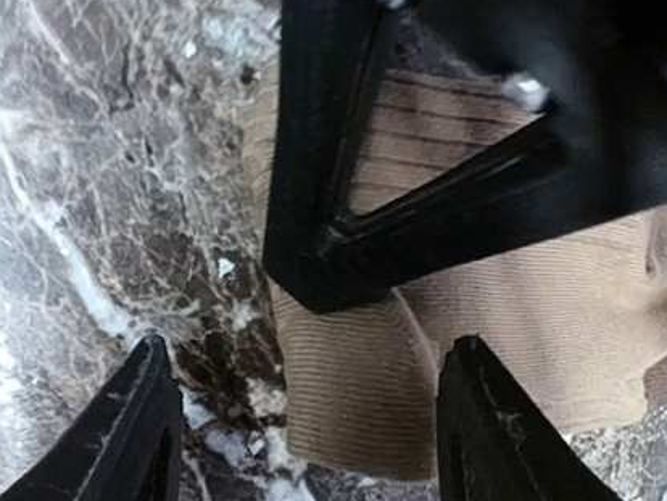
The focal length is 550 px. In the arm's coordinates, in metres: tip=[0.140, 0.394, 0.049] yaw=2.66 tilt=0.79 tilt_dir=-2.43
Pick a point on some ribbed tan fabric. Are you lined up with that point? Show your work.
Ribbed tan fabric: at (584, 311)
Going straight down, the gripper lands at: (252, 329)
Error right in the picture ≈ 0.086 m
Error up in the picture ≈ -0.001 m
Picture right, in the arm's axes = (cos(yaw), sin(yaw)) = (cos(2.66), sin(2.66)) = (-0.886, 0.463)
Picture up, in the arm's axes = (-sin(yaw), cos(yaw)) = (-0.463, -0.886)
Move = error right · picture right + error up · picture up = 0.086 · (-0.886, 0.463) + (-0.001) · (-0.463, -0.886) = (-0.076, 0.041) m
Target = tip + move = (0.140, 0.394) + (-0.076, 0.041) = (0.064, 0.435) m
Length of the move = √((-0.076)² + 0.041²) = 0.086 m
Lined up (within 0.02 m)? 0.086 ≥ 0.02, so no
